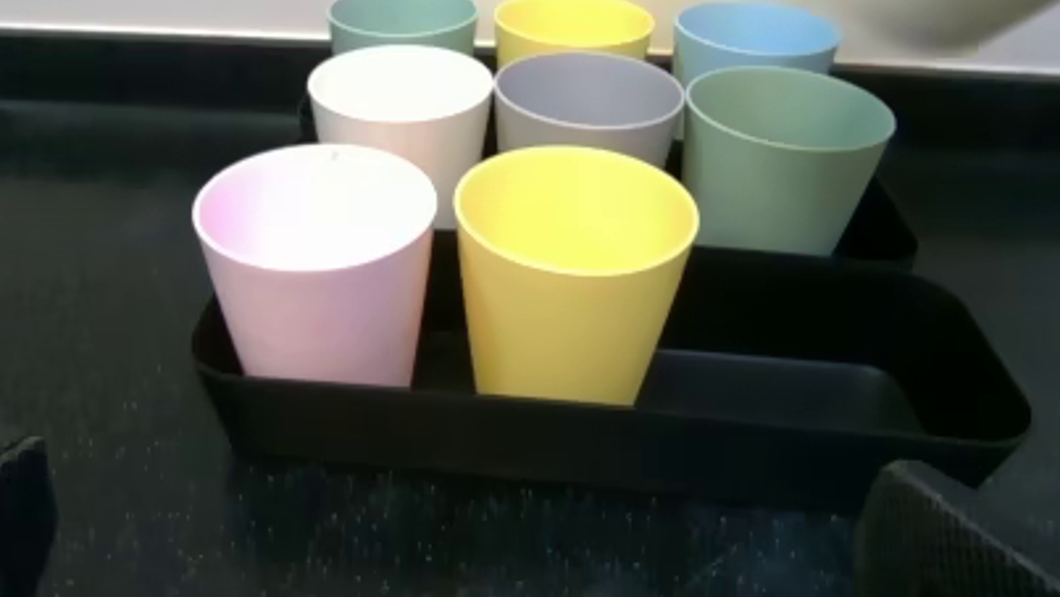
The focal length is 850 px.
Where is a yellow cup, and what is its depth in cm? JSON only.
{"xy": [579, 219], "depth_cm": 33.5}
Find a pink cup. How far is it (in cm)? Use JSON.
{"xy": [311, 214], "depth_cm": 33.2}
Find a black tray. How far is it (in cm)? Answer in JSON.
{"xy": [827, 377], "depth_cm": 35.5}
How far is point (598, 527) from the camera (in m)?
0.292
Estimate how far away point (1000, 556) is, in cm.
7.1
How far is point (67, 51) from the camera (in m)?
0.574
